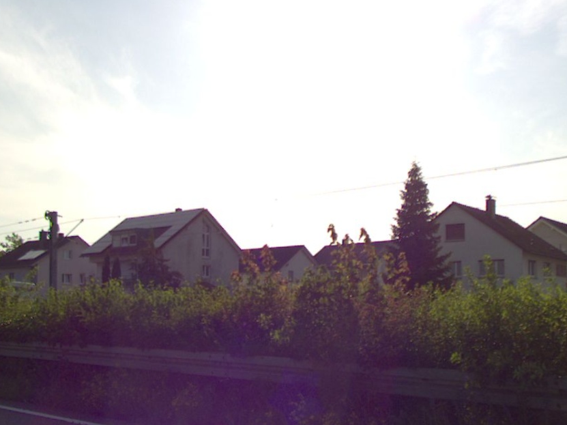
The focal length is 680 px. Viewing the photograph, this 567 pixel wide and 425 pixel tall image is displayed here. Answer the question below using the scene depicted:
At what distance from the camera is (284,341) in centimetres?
745

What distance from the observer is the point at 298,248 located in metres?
77.0

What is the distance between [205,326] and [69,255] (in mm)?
73335

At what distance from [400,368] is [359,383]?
47cm

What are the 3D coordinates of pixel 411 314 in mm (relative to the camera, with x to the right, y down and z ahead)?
(1267, 1000, 6809)

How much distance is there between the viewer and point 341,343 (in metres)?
6.86

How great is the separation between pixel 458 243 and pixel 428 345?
4743 cm

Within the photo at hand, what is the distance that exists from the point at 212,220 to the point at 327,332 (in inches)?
2316

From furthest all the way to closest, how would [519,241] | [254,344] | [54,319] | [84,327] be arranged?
[519,241]
[54,319]
[84,327]
[254,344]

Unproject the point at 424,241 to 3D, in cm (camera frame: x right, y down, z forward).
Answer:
(863, 178, 4265)

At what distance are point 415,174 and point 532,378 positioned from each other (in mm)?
38539

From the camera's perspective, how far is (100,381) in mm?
9738

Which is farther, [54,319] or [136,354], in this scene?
[54,319]

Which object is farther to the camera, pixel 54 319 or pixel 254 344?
pixel 54 319

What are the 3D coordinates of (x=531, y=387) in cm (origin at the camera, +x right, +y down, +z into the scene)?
(197, 135, 542)

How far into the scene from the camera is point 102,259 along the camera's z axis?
216 feet

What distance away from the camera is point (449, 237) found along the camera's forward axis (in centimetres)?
5294

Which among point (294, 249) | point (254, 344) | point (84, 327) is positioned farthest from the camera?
point (294, 249)

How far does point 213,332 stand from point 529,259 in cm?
4654

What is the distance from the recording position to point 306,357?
7064 mm

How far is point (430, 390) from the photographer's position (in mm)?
6340

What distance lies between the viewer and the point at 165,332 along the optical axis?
8.75 metres

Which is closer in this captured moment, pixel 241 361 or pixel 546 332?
pixel 546 332
